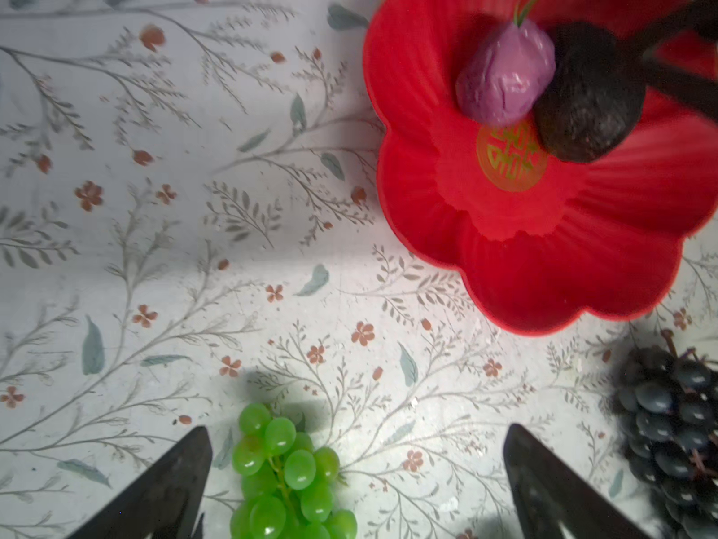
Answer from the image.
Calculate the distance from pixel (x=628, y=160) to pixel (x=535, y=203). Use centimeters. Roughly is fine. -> approximately 8 cm
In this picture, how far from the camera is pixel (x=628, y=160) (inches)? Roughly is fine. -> approximately 9 in
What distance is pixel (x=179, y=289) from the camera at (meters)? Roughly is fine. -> approximately 0.20 m
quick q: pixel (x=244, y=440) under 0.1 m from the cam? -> no
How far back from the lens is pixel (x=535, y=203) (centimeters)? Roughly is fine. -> approximately 24 cm
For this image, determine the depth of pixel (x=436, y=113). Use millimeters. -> approximately 226 mm
